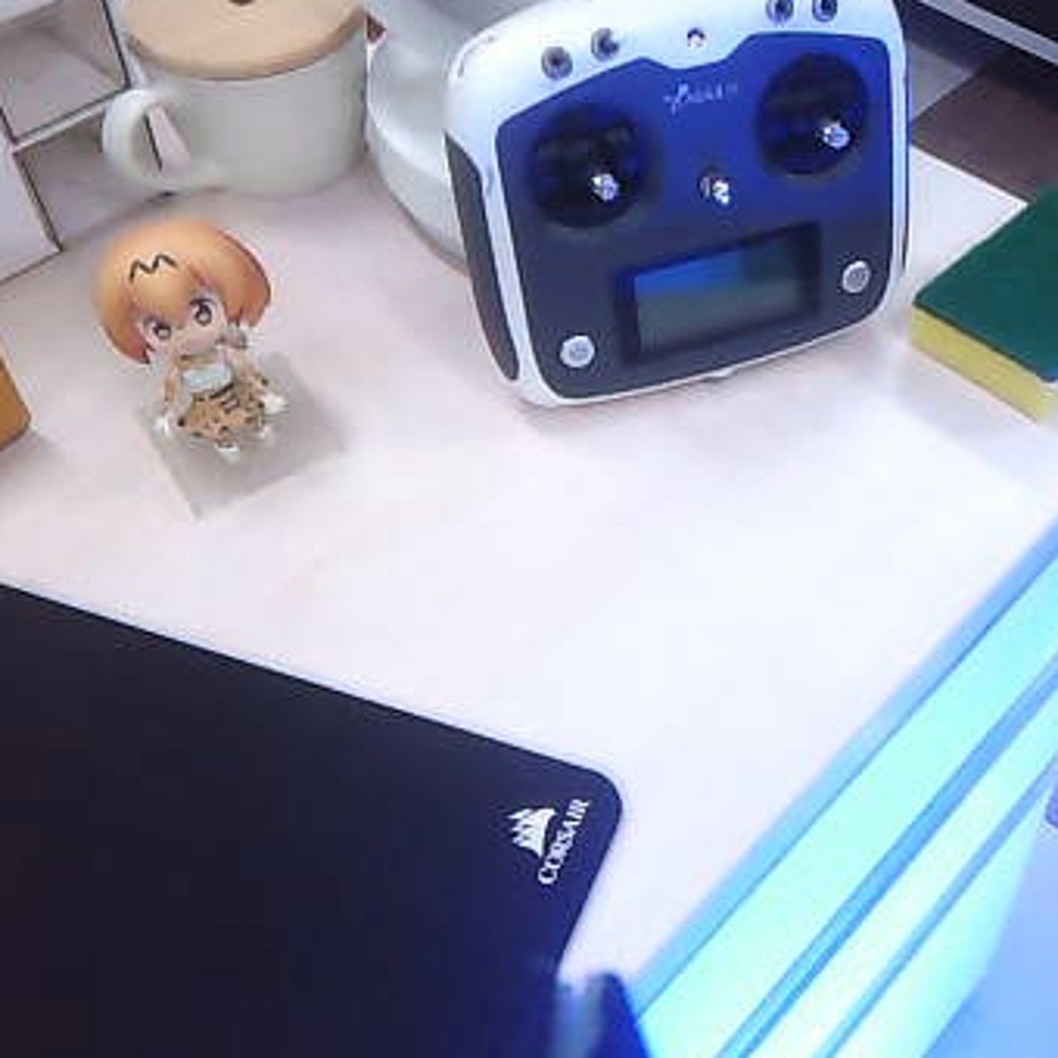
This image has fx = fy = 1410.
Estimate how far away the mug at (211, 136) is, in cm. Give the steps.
Physical size ≈ 11.1 cm
Opposite edges: (108, 157), (361, 106)
Apparent size = √((361 − 108)² + (157 − 106)²) = 258 px
Distance = focal length × physical size ÷ apparent size = 1410 × 11.1 ÷ 258 = 60.7 cm
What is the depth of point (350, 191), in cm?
67.0
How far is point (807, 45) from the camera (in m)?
0.508
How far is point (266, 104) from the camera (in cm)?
62.1
